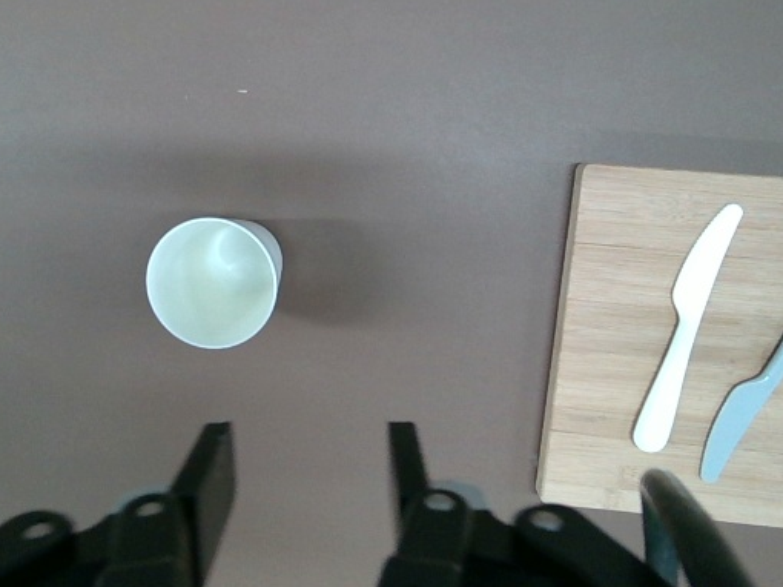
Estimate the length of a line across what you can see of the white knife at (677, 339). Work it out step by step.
Real size ≈ 16.7 cm
Opposite edges: (642, 448), (721, 209)
Size in the image = √((721 − 642)² + (448 − 209)²) = 252 px
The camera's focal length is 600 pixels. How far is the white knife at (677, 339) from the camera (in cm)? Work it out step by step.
Depth = focal length × real size ÷ size in the image = 600 × 16.7 ÷ 252 = 39.8 cm
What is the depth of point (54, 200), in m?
0.418
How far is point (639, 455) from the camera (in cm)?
40.2
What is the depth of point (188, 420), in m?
0.432
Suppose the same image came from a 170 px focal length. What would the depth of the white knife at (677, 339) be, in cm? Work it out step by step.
Depth = focal length × real size ÷ size in the image = 170 × 16.7 ÷ 252 = 11.3 cm
